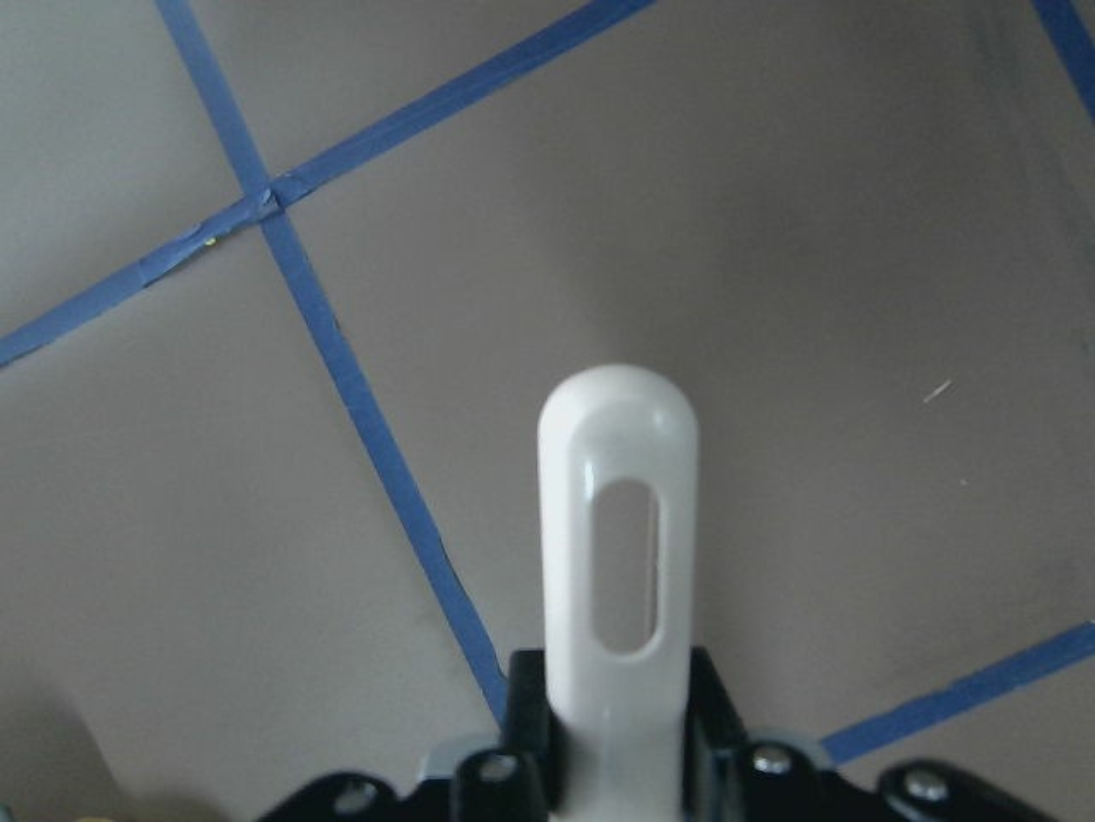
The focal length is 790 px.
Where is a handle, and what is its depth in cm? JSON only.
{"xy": [618, 423], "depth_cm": 12.9}
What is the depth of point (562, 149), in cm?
25.1
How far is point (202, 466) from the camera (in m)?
0.269
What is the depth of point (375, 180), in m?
0.259
